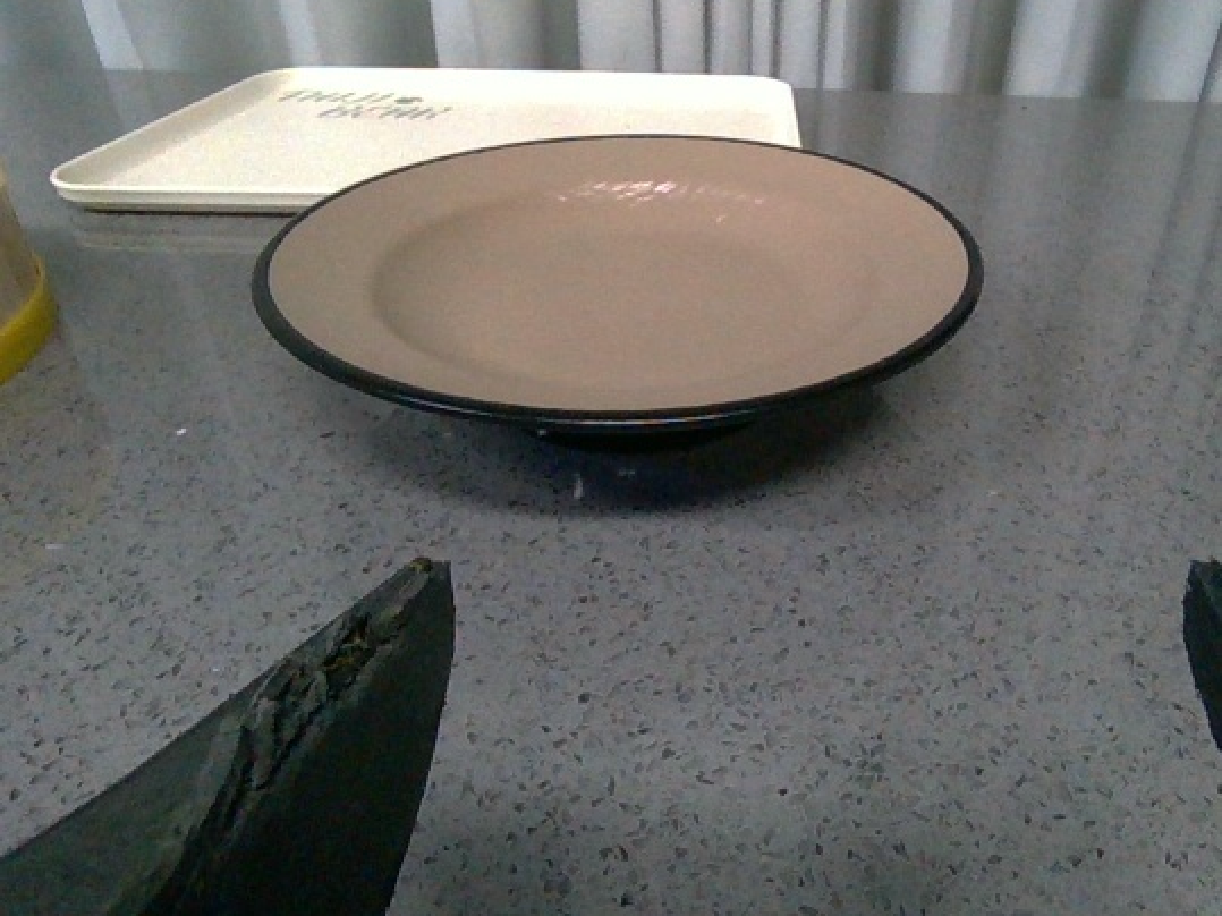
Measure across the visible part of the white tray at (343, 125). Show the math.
Actual size ≈ 43.7 cm
Edges: (54, 171), (768, 77)
Size in the image = sqrt((768 - 54)^2 + (171 - 77)^2) = 720 px
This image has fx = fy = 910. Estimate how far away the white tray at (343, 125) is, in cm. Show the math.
Depth = focal length * actual size / size in the image = 910 * 43.7 / 720 = 55.2 cm
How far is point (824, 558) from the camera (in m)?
0.238
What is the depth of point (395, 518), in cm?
24.9
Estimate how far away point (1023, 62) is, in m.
0.686
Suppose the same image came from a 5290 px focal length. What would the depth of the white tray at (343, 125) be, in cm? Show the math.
Depth = focal length * actual size / size in the image = 5290 * 43.7 / 720 = 321.1 cm
